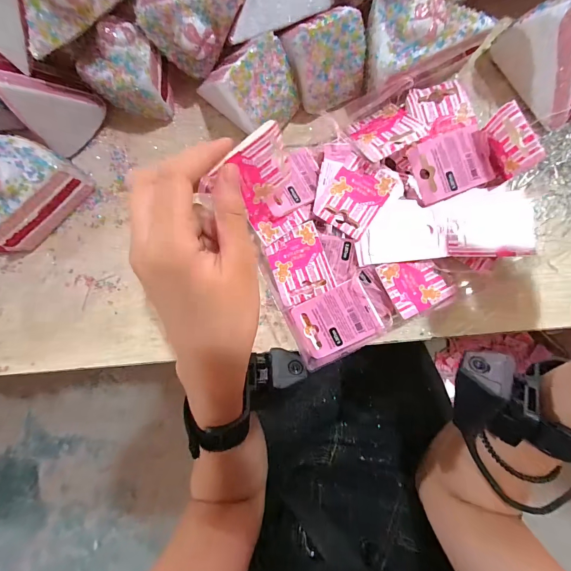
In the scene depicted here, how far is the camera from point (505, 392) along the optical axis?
0.189 meters

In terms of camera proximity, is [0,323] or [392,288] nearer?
[392,288]

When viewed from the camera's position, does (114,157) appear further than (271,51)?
Yes

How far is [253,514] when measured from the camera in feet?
0.959

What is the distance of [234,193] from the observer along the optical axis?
17.8 centimetres

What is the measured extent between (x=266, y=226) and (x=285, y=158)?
0.059m

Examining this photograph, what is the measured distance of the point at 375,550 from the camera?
0.296 meters

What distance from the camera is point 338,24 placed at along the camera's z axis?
21.1cm

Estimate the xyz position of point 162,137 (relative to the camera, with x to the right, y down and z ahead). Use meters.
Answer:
(-0.113, -0.137, 0.282)

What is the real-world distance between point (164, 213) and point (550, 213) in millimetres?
292

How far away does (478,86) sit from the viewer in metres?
0.274

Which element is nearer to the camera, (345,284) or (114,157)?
(345,284)

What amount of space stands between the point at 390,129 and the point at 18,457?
1469mm

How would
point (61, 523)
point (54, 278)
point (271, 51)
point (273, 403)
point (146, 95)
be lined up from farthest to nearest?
point (61, 523)
point (273, 403)
point (54, 278)
point (146, 95)
point (271, 51)

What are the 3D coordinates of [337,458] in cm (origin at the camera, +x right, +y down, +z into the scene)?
(5.7, 18.6, 34.8)

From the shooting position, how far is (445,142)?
23.0 centimetres

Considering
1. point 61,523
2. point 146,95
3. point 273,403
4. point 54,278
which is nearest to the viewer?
point 146,95

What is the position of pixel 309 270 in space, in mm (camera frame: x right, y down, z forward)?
(18, -13, 246)

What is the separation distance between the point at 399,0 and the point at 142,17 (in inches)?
7.47

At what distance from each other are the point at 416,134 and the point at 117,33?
0.771ft

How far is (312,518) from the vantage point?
0.312 meters

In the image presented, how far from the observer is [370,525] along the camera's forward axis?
31.0cm

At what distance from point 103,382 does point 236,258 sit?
1.063 m
